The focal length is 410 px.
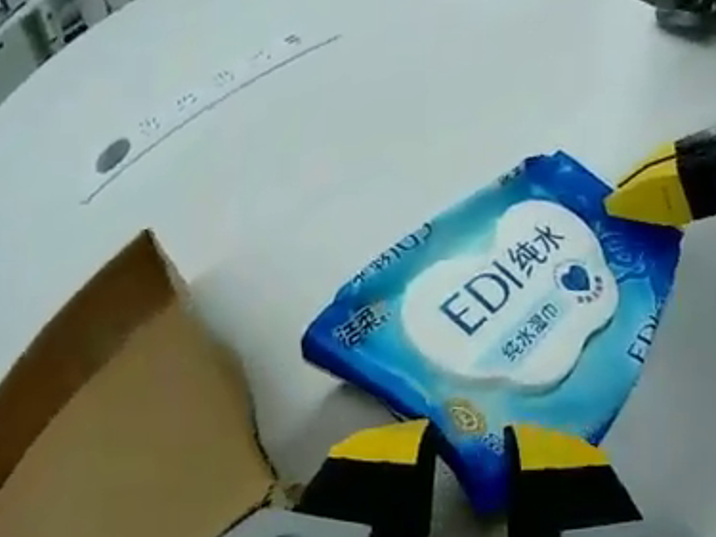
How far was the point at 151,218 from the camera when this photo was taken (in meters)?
0.270

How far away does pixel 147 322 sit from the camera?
0.208 metres

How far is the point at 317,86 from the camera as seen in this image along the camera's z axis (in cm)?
31.9

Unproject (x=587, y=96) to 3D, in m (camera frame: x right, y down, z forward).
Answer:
(0.188, -0.148, 0.279)

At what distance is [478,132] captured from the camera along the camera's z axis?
0.267 m

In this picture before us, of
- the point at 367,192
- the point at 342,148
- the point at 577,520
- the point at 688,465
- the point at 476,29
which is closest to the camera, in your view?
the point at 577,520

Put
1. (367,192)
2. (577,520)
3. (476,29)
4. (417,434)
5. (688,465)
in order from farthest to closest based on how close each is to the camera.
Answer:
1. (476,29)
2. (367,192)
3. (688,465)
4. (417,434)
5. (577,520)

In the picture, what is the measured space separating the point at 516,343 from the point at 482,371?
0.019 m

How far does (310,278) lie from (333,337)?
0.233ft

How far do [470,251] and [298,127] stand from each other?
184 mm

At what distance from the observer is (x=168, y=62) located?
400 mm

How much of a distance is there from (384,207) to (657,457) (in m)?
0.211

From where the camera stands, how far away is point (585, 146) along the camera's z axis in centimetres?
24.9

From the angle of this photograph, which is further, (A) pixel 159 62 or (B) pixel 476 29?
(A) pixel 159 62

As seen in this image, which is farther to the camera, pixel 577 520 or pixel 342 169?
pixel 342 169

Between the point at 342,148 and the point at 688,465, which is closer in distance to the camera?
the point at 688,465

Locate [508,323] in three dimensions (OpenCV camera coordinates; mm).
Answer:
(61, 23, 155)

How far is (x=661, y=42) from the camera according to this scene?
1.078ft

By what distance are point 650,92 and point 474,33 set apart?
188mm

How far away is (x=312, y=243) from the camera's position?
0.238 meters

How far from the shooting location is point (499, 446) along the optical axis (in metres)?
0.131

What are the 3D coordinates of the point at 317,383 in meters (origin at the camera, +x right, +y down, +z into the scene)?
(-0.022, 0.057, 0.196)

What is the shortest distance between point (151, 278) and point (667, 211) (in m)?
0.263
